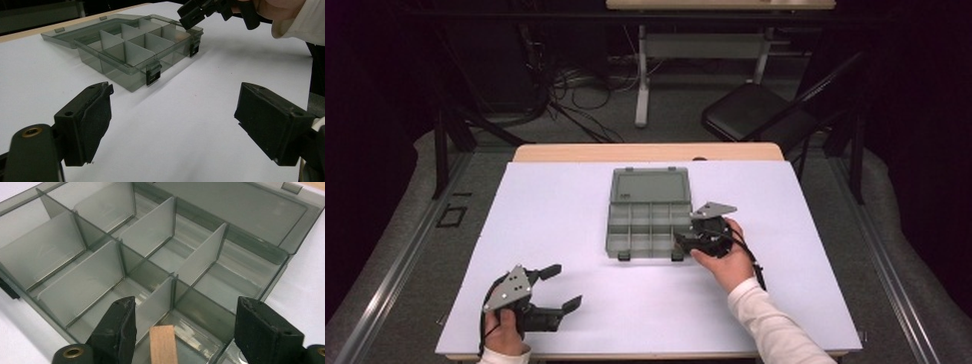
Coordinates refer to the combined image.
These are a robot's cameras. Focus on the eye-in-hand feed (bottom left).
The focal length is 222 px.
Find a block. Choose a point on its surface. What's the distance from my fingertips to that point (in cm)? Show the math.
Where the fingertips would meet: pixel (184, 312), depth ≈ 11.2 cm
Block: pixel (164, 359), depth ≈ 11.5 cm
Forward = object depth - fingertip depth = 11.5 - 11.2 = 0.3 cm
Right of the fingertips ≈ -1.0 cm
Down from the fingertips ≈ 2.5 cm
Total distance = √(forward² + right² + down²) = √(0.3² + (-1.0)² + 2.5²) = 2.7 cm
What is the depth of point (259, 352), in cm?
7.8
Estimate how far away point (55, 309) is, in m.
0.137
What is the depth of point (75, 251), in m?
0.188
